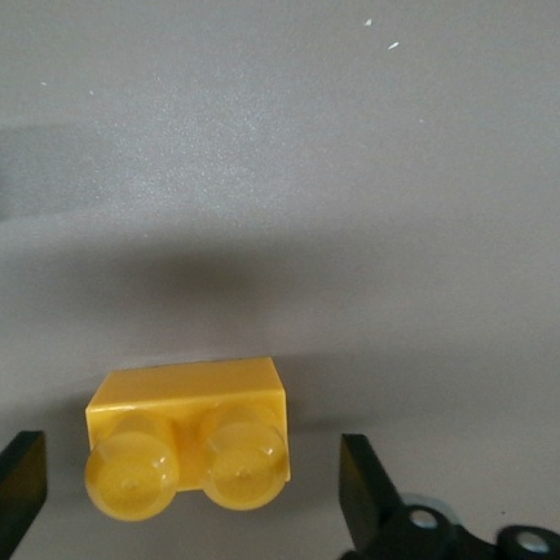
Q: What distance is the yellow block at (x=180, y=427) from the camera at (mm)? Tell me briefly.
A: In this image, the depth of the yellow block at (x=180, y=427) is roughly 155mm.
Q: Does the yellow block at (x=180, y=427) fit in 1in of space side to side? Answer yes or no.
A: no
